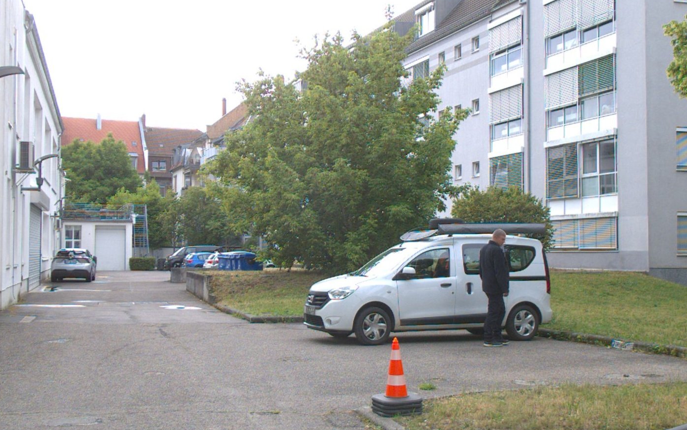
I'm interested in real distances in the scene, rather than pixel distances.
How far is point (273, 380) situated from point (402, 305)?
4403 millimetres

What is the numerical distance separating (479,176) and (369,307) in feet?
94.5

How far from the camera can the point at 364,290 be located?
12.8 meters

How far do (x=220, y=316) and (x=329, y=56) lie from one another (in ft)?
35.1

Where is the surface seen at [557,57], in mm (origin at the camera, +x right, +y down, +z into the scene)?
(9394, -6586, 35456)

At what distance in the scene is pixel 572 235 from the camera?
34135mm

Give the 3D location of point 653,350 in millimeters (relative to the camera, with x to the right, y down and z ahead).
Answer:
(4592, 1906, 11973)

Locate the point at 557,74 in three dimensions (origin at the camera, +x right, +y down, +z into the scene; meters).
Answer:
(9.30, -5.86, 35.15)

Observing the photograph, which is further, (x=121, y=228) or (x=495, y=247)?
(x=121, y=228)

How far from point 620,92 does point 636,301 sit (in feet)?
37.5

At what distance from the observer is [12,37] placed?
21.3 m

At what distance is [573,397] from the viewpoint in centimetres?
730

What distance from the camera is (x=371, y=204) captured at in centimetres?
2470

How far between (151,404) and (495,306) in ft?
21.9

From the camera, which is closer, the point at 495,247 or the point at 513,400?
the point at 513,400

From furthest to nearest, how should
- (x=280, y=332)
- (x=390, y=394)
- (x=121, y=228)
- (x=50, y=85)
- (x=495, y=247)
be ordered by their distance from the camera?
(x=121, y=228) → (x=50, y=85) → (x=280, y=332) → (x=495, y=247) → (x=390, y=394)

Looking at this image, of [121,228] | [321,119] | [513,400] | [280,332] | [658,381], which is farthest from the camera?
[121,228]

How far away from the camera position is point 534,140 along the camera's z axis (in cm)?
3672

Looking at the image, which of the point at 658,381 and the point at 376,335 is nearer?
the point at 658,381

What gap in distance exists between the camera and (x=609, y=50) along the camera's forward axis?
107ft

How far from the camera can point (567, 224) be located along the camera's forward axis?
113 feet

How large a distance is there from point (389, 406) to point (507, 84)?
111 feet

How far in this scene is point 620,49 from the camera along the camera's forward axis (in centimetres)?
3178
